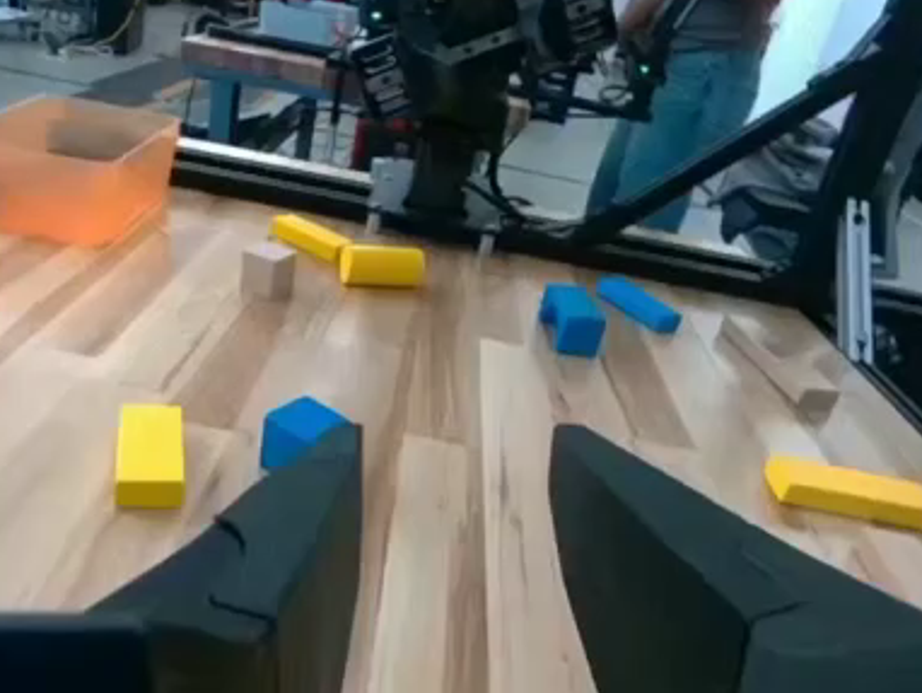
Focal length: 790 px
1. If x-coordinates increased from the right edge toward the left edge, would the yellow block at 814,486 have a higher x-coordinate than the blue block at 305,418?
no
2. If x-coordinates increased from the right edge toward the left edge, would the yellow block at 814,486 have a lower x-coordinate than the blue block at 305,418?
yes
